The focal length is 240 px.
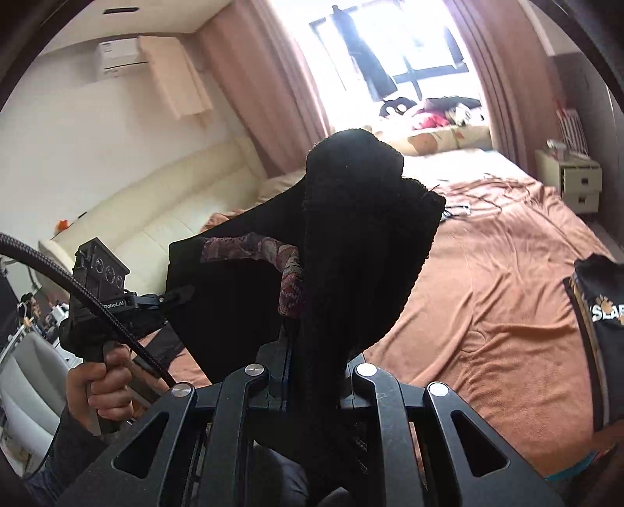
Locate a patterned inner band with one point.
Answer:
(273, 254)

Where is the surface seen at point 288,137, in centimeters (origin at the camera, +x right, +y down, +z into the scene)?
(-17.5, -99.0, 176.3)

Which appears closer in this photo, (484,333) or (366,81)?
(484,333)

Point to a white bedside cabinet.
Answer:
(577, 183)

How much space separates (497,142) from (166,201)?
2205mm

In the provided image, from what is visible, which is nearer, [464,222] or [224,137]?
[464,222]

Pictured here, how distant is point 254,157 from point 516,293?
205.6cm

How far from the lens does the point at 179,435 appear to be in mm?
51

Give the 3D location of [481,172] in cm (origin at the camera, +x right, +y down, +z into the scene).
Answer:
(90.8, -48.3, 101.7)

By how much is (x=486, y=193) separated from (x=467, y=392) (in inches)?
34.34

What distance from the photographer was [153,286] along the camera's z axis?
108.9cm

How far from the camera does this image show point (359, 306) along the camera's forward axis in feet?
0.266

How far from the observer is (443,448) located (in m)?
0.047

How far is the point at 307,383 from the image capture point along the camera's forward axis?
8.4cm

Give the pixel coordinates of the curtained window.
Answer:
(410, 59)

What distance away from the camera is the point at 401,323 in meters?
0.532

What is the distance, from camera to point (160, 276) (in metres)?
1.141

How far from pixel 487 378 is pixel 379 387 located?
0.400 m

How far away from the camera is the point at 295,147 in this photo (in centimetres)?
179.3

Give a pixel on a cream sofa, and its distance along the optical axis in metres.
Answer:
(156, 203), 1.226 metres

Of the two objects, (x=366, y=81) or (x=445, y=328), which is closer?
(x=445, y=328)
